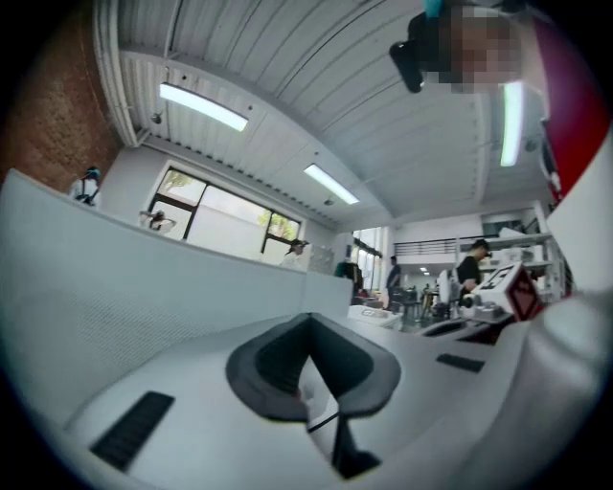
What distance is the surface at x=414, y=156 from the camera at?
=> 164.6 cm from the camera.
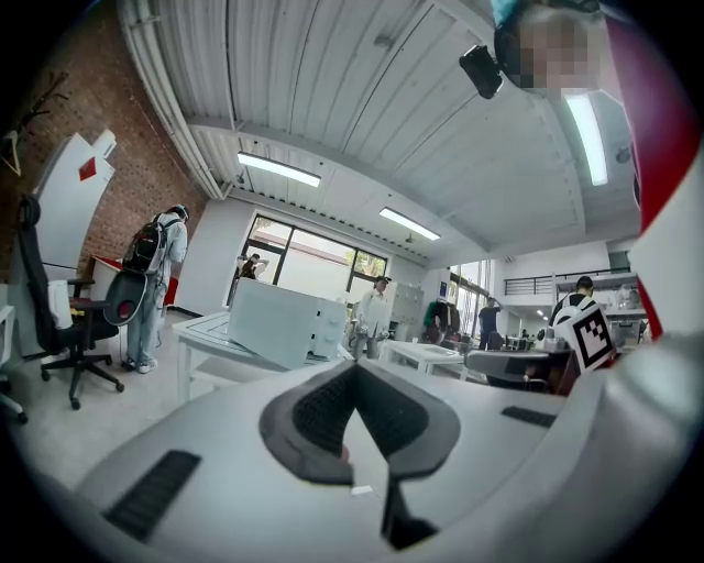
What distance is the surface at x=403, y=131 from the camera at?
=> 134.8 cm from the camera.
